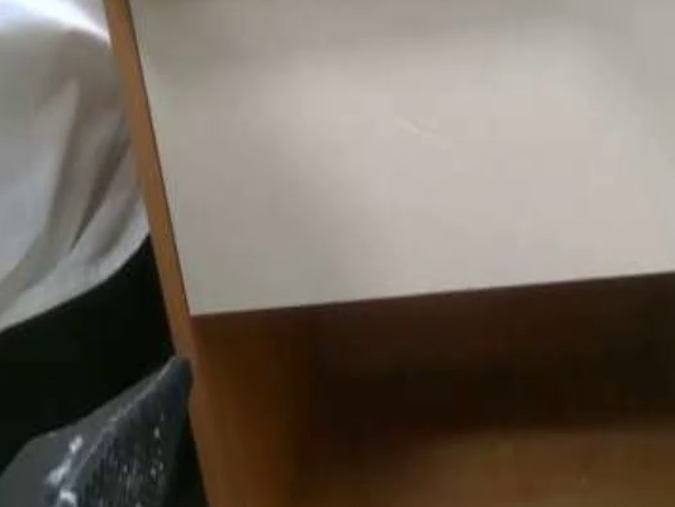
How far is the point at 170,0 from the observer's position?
0.322 metres

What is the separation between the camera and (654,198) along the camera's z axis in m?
0.313

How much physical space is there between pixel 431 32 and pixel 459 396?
1.292ft

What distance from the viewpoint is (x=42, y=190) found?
0.358 meters

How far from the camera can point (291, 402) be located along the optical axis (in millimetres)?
574

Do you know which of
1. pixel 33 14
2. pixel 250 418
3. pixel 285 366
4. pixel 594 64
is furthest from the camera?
pixel 285 366

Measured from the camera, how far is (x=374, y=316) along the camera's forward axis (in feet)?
2.267

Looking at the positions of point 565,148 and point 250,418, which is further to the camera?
point 250,418

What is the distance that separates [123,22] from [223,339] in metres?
0.165

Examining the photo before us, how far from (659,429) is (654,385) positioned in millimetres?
57

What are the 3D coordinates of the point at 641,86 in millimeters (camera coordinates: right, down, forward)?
(151, -62, 299)

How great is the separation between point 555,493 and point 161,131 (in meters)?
0.389

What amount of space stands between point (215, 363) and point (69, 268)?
0.097m

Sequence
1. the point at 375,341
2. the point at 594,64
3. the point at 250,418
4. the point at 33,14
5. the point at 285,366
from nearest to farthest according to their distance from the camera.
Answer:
the point at 594,64
the point at 33,14
the point at 250,418
the point at 285,366
the point at 375,341

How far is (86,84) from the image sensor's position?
402mm

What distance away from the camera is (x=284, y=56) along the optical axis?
1.057ft

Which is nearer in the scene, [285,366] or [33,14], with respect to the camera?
[33,14]

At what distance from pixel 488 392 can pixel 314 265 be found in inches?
13.80

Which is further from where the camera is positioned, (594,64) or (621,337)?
(621,337)

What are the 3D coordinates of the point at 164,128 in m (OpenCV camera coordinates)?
(-0.091, -0.049, 0.342)

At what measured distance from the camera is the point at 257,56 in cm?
32.4

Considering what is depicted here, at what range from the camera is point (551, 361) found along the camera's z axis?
66.1 centimetres

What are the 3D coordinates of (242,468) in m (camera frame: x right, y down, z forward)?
(-0.067, 0.117, 0.445)
